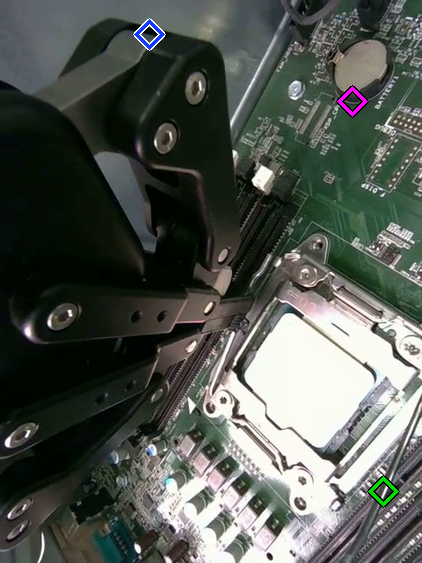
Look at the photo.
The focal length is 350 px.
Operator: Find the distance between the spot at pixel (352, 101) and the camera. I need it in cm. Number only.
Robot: 13.9
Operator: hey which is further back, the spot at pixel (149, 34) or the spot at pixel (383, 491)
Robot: spot at pixel (383, 491)
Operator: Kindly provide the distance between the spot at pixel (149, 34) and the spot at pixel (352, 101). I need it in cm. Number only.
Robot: 9.8
